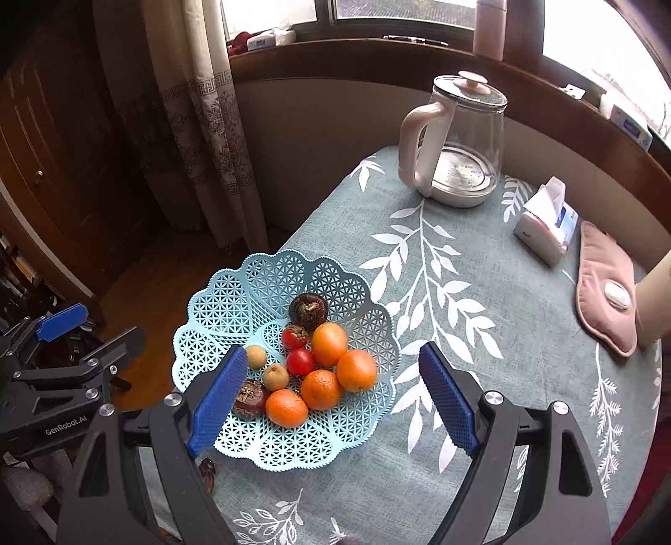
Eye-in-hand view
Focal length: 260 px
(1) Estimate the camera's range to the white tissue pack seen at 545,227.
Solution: 27.9 centimetres.
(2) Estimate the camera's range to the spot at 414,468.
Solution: 19.7 centimetres.
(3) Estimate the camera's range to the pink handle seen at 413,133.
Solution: 27.2 centimetres.
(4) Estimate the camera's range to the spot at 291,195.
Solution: 100.8 centimetres.
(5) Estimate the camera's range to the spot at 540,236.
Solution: 29.0 centimetres.
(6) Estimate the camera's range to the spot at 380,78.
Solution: 46.2 centimetres.
